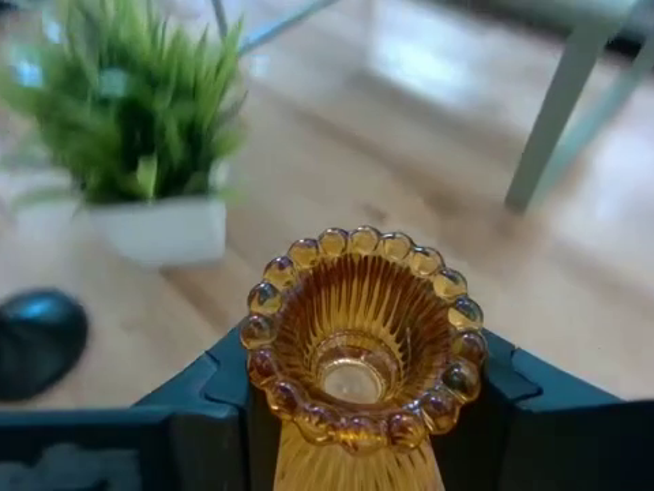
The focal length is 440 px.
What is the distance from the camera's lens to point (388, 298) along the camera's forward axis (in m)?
0.082

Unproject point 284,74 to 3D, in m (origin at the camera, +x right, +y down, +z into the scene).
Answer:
(-0.038, -0.152, 0.396)

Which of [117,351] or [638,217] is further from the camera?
[638,217]

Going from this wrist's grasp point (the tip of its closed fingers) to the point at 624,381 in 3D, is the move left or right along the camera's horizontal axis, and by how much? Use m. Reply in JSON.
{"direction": "right", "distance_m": 0.140}

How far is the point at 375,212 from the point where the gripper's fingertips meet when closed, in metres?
0.193

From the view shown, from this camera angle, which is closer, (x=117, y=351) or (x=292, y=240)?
(x=117, y=351)

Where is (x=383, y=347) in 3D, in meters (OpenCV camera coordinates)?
(0.011, 0.019, 0.085)

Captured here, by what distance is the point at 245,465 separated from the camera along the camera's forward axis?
0.208ft

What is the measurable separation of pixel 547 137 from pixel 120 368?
26.6 centimetres

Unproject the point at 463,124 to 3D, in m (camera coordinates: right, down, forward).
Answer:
(0.104, -0.091, 0.341)

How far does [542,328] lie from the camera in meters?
0.242

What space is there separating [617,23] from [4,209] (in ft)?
1.271

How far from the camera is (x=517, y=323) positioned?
0.244 metres

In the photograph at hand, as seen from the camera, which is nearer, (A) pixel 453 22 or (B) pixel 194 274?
(B) pixel 194 274

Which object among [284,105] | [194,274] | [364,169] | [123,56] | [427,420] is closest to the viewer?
[427,420]

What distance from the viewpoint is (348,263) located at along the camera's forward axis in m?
0.081

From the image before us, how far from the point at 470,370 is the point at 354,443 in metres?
0.022

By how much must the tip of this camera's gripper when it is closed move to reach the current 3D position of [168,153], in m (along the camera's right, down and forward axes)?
(-0.077, -0.059, 0.085)

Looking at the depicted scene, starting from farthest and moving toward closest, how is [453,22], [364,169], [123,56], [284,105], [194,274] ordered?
[453,22] → [284,105] → [364,169] → [194,274] → [123,56]

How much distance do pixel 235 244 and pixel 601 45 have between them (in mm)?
219

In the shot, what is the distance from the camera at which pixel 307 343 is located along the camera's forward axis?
0.269 feet

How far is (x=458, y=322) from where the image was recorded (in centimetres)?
7.4

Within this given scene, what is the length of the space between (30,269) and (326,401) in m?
0.292

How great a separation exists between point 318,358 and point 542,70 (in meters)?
0.379

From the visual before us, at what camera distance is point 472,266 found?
0.877 ft

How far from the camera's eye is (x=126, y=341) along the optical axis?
0.251 meters

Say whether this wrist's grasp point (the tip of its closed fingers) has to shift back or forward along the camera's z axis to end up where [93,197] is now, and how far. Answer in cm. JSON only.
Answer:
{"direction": "forward", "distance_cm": 9.2}
